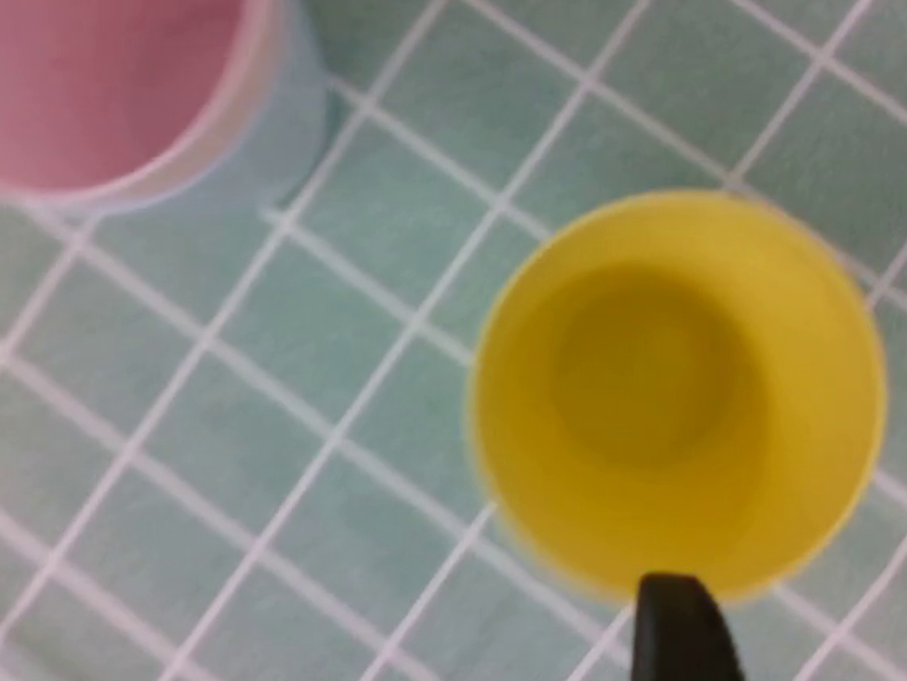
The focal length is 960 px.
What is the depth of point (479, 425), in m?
0.195
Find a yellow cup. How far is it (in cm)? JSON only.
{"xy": [676, 388], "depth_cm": 27.6}
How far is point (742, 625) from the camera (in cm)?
28.2
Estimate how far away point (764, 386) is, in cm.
24.4
